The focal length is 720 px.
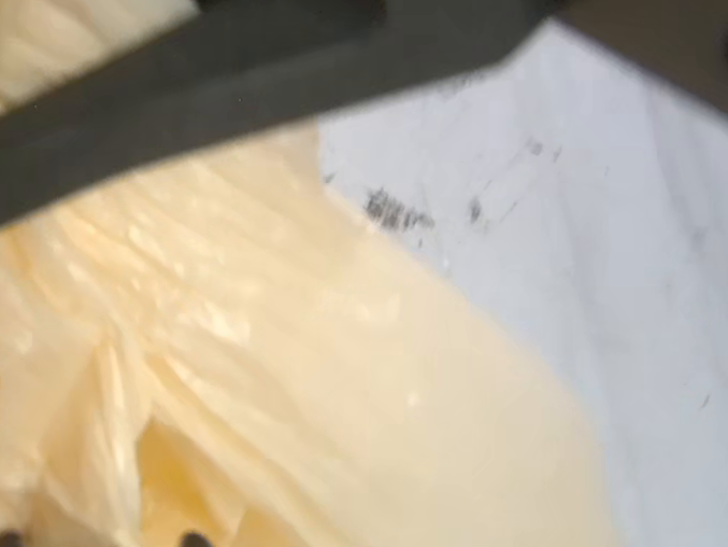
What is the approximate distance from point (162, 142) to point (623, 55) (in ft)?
0.143

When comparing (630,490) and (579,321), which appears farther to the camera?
(579,321)

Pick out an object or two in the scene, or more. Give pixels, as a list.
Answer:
- loose knot [88,438]

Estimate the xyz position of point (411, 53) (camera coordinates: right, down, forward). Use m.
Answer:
(0.004, -0.021, 0.077)

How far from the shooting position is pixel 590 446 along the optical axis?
29.9 centimetres

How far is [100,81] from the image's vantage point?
0.066 m

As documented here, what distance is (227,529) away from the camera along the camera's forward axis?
0.409ft

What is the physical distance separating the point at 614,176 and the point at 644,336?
2.59 inches

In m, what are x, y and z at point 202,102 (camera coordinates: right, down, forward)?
(-0.016, -0.016, 0.071)

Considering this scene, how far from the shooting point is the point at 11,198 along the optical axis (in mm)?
64

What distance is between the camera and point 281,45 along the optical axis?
0.237 ft

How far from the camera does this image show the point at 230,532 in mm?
126

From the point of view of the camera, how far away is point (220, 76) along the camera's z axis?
2.77 inches

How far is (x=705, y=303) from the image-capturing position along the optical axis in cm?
33.1
